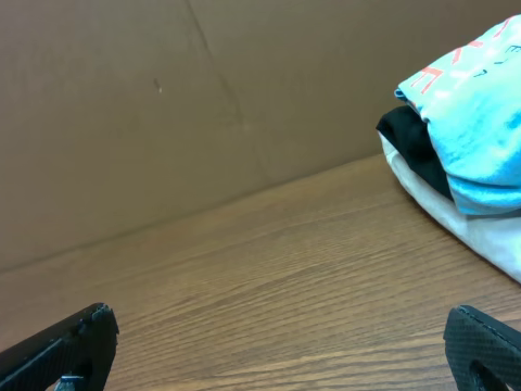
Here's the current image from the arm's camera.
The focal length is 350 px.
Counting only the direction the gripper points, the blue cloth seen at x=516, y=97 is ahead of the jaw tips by 19.9 centimetres.
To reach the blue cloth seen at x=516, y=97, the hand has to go right.
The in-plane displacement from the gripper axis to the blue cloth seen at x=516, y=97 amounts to 17.6 centimetres right and 2.8 centimetres up.
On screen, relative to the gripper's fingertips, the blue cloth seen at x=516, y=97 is higher.
